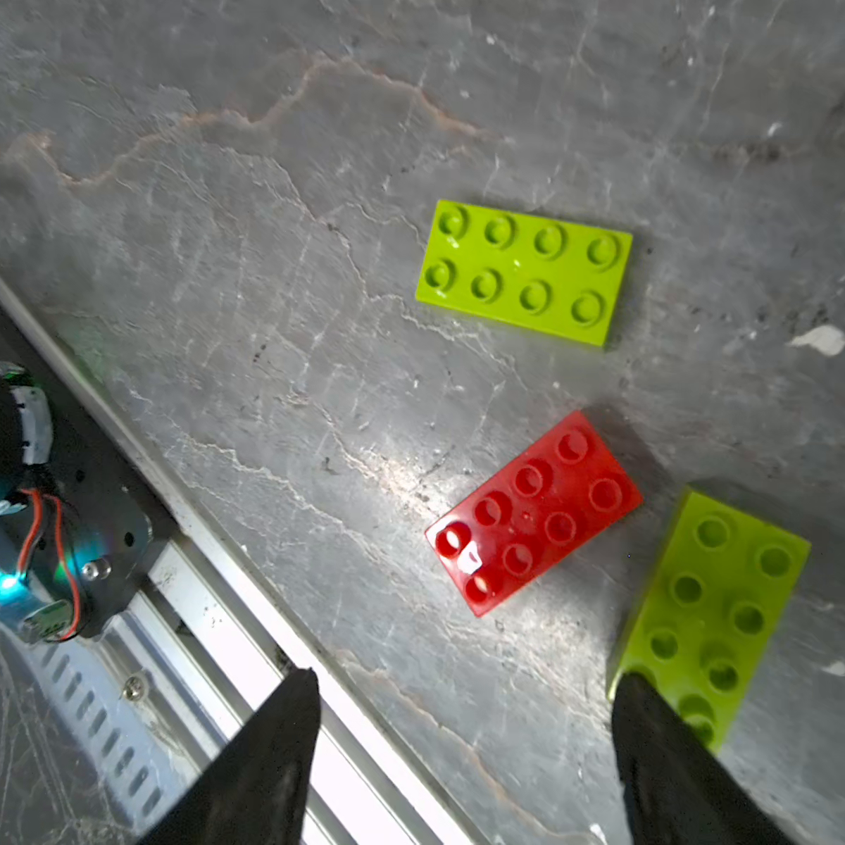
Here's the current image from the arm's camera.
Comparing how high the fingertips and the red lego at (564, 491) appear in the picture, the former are lower.
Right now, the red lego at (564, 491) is 6.6 cm from the gripper tips.
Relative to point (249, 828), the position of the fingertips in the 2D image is higher.
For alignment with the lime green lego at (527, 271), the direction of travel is right.
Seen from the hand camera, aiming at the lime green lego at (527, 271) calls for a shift up.
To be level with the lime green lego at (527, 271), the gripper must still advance 8.7 cm.
